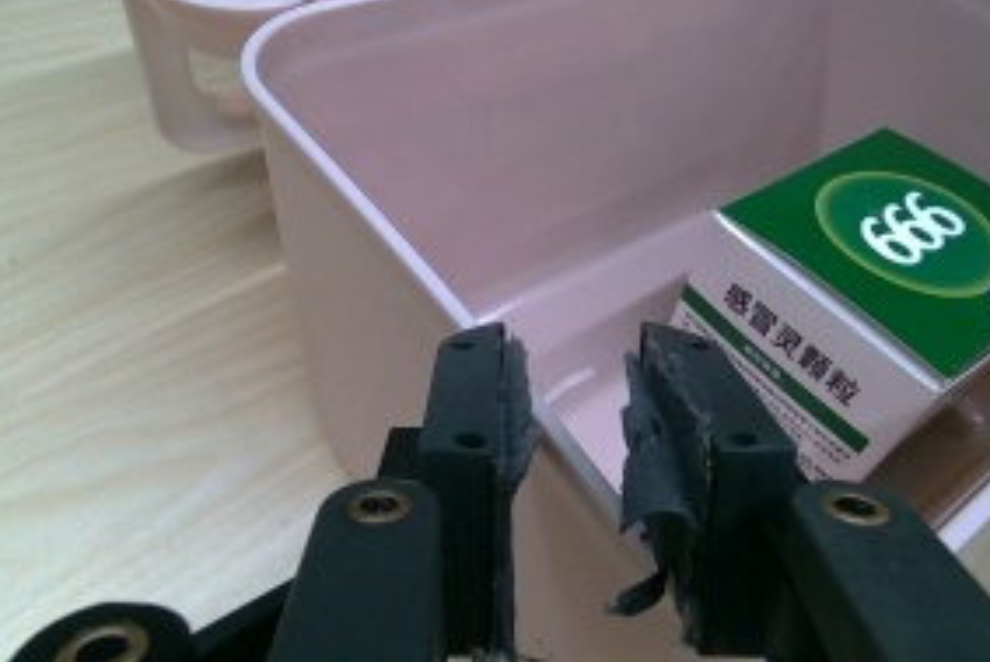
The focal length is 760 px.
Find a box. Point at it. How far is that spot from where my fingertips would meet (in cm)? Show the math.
Where the fingertips would meet: at (579, 397), depth ≈ 11.2 cm
Box: at (879, 274), depth ≈ 20.0 cm
Ahead = object depth - fingertip depth = 20.0 - 11.2 = 8.8 cm
Right of the fingertips ≈ 8.8 cm
Down from the fingertips ≈ -2.7 cm
Straight-line distance = √(ahead² + right² + down²) = √(8.8² + 8.8² + (-2.7)²) = 12.7 cm
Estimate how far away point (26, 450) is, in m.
0.228
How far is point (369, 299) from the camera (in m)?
0.144
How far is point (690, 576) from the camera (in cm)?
8.0
